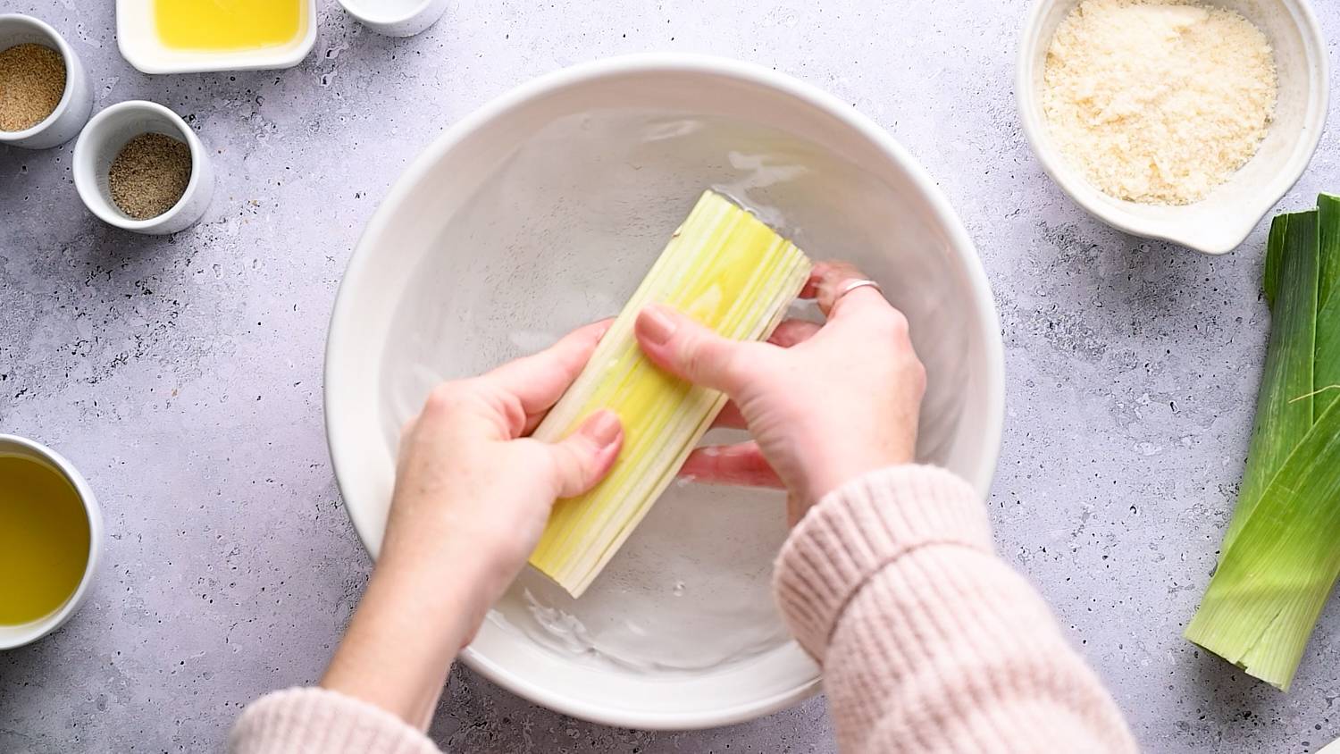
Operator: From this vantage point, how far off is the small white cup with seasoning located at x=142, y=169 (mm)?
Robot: about 728 mm
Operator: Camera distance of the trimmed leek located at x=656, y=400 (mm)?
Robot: about 645 mm
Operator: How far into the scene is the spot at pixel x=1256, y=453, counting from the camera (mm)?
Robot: about 709 mm
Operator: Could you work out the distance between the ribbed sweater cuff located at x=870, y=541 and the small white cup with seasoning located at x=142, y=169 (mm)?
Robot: about 438 mm
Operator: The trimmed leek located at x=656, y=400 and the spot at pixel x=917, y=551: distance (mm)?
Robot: about 168 mm
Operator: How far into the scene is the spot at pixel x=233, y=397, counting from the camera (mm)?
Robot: about 725 mm
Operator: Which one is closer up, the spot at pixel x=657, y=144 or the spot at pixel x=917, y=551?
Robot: the spot at pixel x=917, y=551
